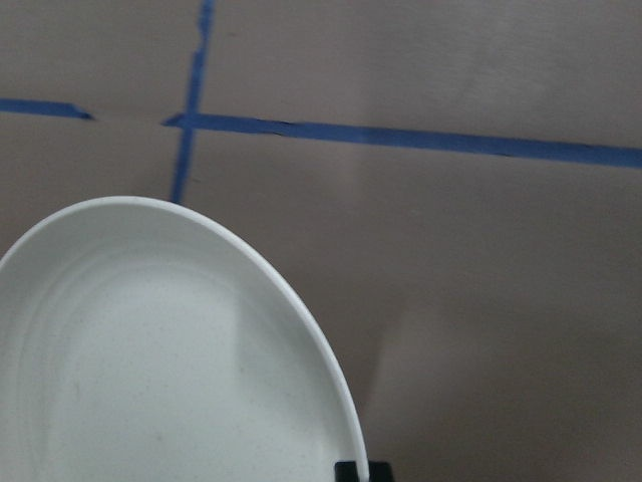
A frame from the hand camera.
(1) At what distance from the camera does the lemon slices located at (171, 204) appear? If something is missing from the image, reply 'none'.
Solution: none
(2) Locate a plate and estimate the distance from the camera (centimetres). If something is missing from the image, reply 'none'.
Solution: (150, 352), 19.5 centimetres
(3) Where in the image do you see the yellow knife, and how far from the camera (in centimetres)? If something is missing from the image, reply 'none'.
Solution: none
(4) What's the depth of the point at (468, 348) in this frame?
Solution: Judging by eye, the point at (468, 348) is 24.1 centimetres from the camera.
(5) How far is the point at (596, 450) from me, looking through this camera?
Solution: The point at (596, 450) has a depth from the camera of 22.6 centimetres.
